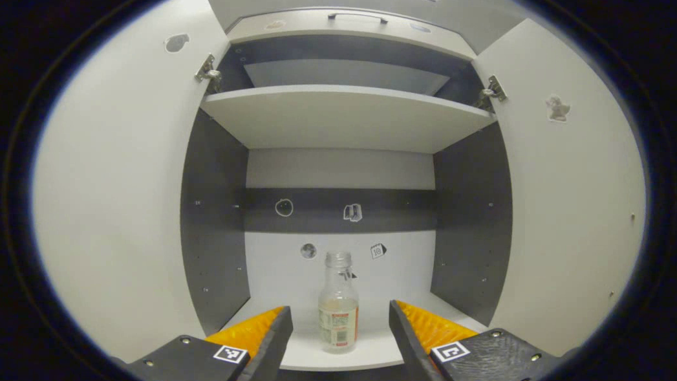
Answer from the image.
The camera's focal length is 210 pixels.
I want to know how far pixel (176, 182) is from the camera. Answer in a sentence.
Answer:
The range from the camera to pixel (176, 182) is 20.1 cm.
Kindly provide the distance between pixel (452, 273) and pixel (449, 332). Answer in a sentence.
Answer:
Pixel (449, 332) lies at a distance from pixel (452, 273) of about 40.6 cm.
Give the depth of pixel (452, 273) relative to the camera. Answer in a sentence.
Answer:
The distance from the camera to pixel (452, 273) comes out to 40.6 cm.
